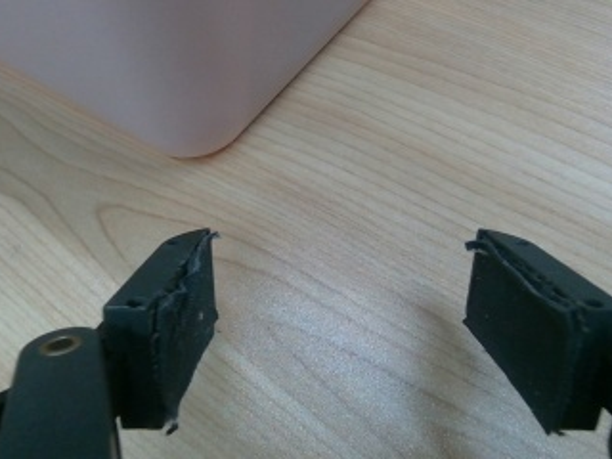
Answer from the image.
| the spot at pixel 98,64 depth beyond the spot at pixel 90,429 | 6 centimetres. |
| depth at the spot at pixel 285,375 | 11 centimetres. |
| the spot at pixel 312,435/the spot at pixel 73,121 farther from lens | The spot at pixel 73,121. |
| the spot at pixel 530,142 z distance from camera | 15 centimetres. |
| the spot at pixel 601,240 observed depth | 13 centimetres. |
